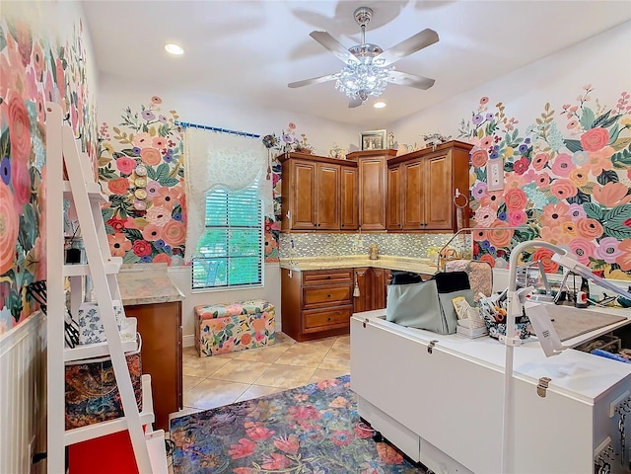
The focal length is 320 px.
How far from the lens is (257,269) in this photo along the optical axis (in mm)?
4324

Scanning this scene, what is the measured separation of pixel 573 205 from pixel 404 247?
210cm

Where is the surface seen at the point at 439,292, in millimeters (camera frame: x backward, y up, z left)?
(-1837, -319, -709)

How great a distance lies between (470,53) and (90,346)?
360 cm

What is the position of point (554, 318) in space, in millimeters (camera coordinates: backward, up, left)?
(-2154, -547, -1607)

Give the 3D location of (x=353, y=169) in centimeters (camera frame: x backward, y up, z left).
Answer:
(-462, 97, -55)

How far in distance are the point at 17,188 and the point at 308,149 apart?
12.1 ft

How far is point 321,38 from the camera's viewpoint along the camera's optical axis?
2.11m

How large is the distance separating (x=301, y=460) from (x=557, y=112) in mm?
3586

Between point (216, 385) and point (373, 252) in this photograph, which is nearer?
point (216, 385)

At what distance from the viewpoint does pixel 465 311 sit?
6.00 feet

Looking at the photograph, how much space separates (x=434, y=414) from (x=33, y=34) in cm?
245

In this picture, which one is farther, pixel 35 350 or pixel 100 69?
pixel 100 69

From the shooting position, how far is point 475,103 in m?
3.71

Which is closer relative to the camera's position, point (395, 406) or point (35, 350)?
point (35, 350)

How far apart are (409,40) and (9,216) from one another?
90.3 inches

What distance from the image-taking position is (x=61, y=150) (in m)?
1.14

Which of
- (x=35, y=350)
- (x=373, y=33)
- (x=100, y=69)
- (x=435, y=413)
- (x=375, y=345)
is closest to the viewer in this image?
(x=35, y=350)

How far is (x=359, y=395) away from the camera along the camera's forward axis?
86.2 inches

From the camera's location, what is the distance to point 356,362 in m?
2.18

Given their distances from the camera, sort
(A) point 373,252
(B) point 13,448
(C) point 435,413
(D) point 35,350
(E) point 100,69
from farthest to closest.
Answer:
(A) point 373,252 > (E) point 100,69 > (C) point 435,413 > (D) point 35,350 > (B) point 13,448

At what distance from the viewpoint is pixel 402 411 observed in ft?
5.98

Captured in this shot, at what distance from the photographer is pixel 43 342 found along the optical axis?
130 centimetres
